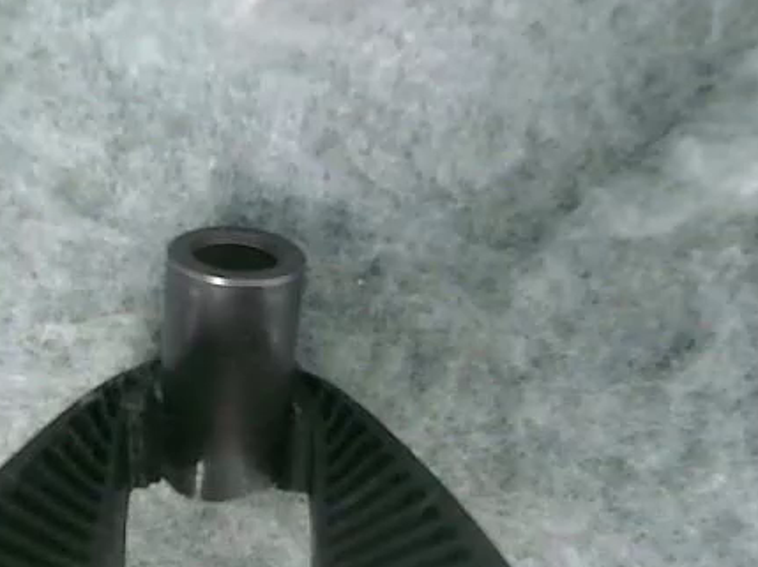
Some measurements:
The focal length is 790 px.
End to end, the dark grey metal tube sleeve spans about 0.038 m.
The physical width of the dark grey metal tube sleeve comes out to 0.018 m.
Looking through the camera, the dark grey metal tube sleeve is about 0.099 m away.
